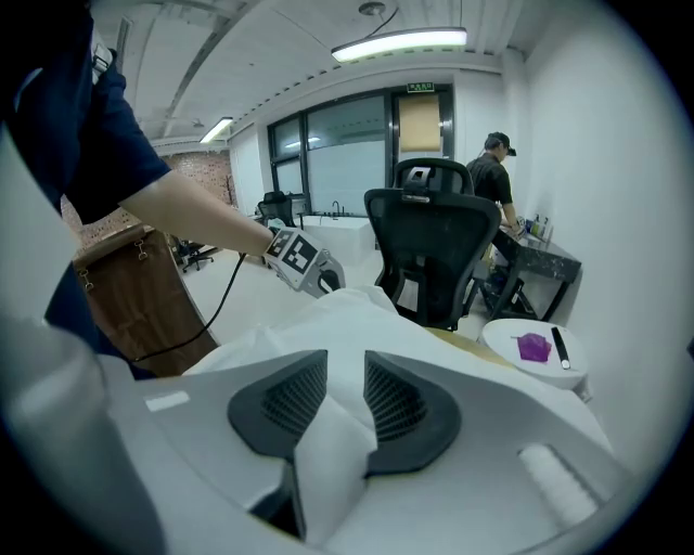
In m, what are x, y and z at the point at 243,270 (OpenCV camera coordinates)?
(-1.705, -0.026, 2.396)

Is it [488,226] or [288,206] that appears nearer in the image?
[488,226]

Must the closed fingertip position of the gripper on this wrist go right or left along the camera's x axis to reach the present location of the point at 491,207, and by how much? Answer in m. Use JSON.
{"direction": "right", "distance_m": 0.425}

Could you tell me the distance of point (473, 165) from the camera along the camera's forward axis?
2.997ft

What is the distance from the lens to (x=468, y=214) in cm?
42.4

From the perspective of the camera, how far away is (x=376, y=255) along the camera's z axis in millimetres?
2725

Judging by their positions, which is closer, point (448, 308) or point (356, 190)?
point (448, 308)

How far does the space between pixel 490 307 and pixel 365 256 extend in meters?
1.879

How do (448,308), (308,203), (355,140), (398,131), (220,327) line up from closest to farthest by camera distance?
(448,308) < (220,327) < (398,131) < (355,140) < (308,203)

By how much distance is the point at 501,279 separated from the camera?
1.264m

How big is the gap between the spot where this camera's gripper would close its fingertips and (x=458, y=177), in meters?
0.614

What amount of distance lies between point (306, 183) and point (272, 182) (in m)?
1.004

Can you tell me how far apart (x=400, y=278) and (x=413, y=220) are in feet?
0.873

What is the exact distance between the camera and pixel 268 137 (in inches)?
110.62

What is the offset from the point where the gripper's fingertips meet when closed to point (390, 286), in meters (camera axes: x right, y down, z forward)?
(0.228, 0.024, 0.729)

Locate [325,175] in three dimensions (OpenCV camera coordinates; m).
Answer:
(-0.418, -1.795, 2.757)

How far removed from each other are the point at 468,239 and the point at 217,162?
519.1 cm

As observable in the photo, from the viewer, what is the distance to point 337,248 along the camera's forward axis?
7.759ft

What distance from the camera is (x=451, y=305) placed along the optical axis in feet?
2.193

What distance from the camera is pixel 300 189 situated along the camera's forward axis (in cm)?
313.0

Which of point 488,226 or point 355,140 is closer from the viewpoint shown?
point 488,226

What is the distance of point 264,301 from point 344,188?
7.399 ft

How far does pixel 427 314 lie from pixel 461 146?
2.084 meters

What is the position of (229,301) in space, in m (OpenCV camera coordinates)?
(-1.458, 0.366, 1.733)

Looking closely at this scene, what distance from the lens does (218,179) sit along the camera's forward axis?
315.2 cm

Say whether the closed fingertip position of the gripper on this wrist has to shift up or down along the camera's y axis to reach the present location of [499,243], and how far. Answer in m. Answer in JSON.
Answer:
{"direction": "up", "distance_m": 0.268}

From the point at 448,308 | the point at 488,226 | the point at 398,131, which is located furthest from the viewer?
the point at 398,131
